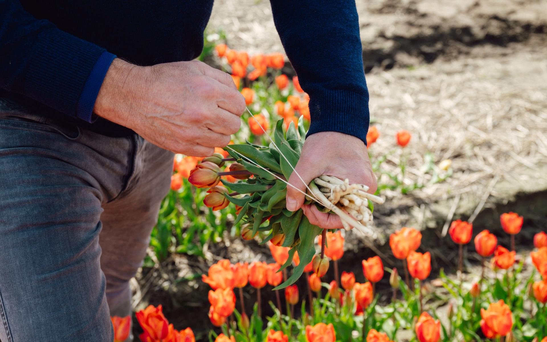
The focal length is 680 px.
farther from camera: the spot at pixel [94, 73] than the orange tulip bloom near [498, 318]? no
farther from camera: the spot at pixel [152, 275] than the spot at pixel [197, 121]? yes
What is the distance between the camera and the spot at pixel [355, 213]? Use cm. 72.2
What's the spatial distance between the spot at pixel [94, 73] and the orange tulip bloom near [498, 318]? Use cm. 69.8
